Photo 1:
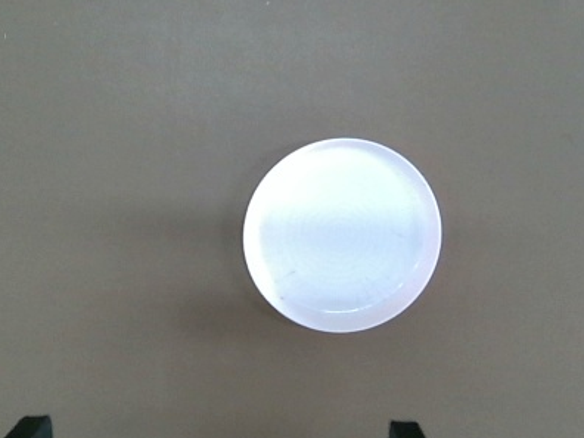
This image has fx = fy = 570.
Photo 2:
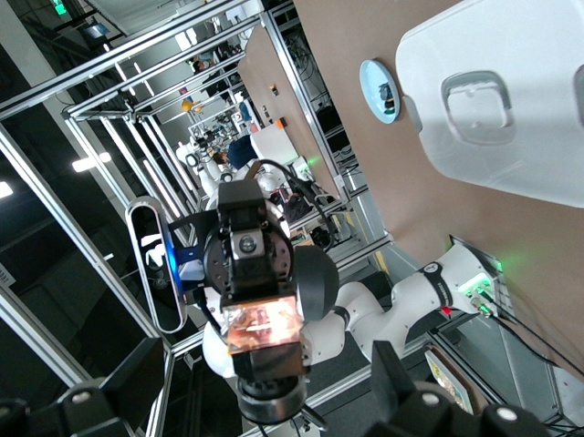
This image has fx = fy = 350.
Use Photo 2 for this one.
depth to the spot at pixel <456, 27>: 40.5 cm
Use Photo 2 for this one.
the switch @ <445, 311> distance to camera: 99.6 cm
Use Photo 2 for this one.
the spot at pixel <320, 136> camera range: 219.2 cm
